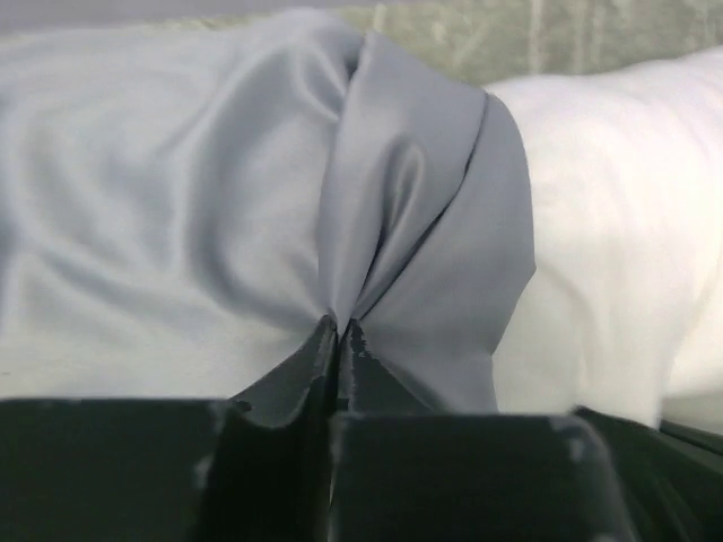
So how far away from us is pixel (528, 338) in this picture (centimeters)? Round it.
18
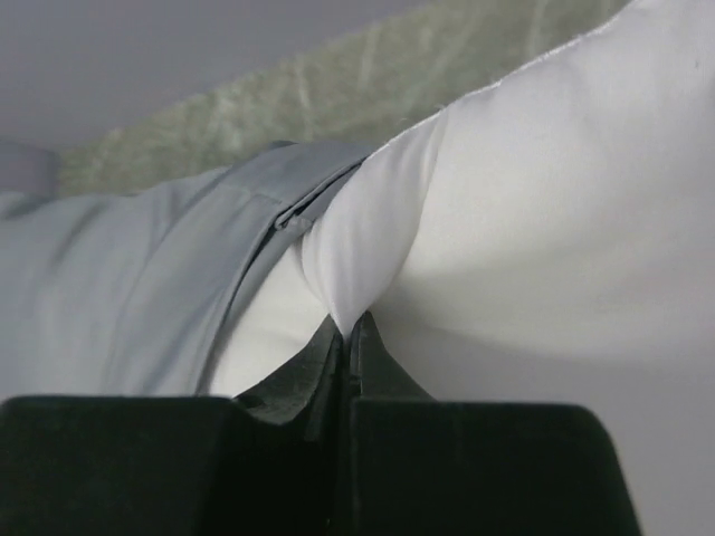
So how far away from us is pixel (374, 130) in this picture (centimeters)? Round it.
39
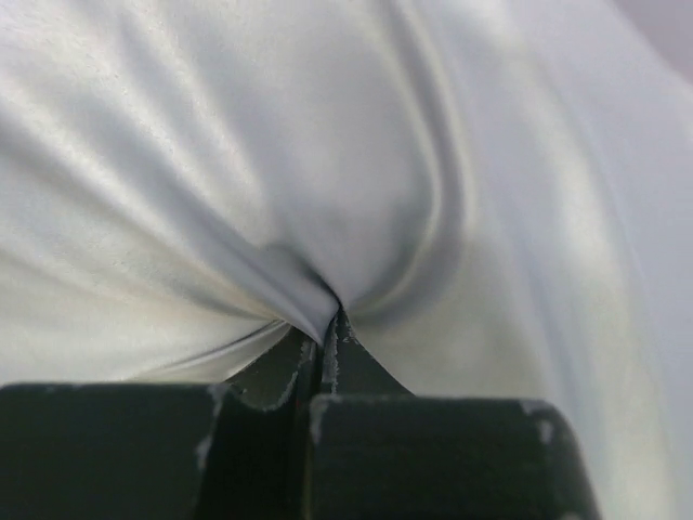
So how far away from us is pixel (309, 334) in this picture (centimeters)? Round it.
11
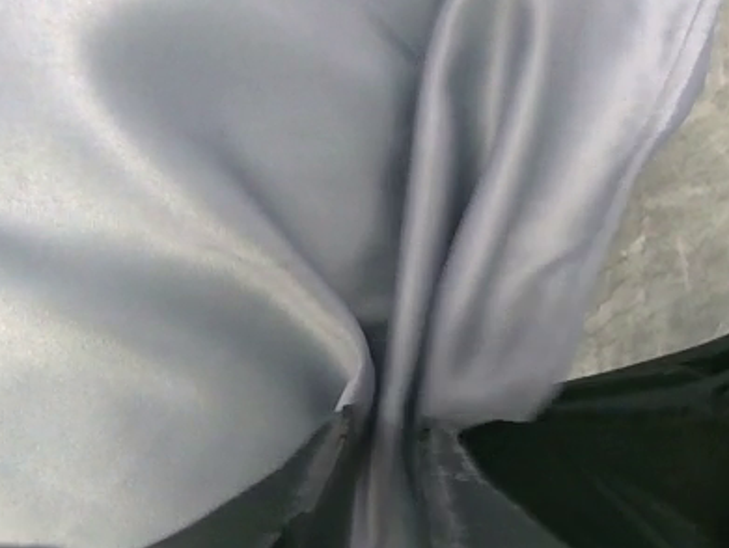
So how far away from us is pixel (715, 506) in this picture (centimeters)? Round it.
15
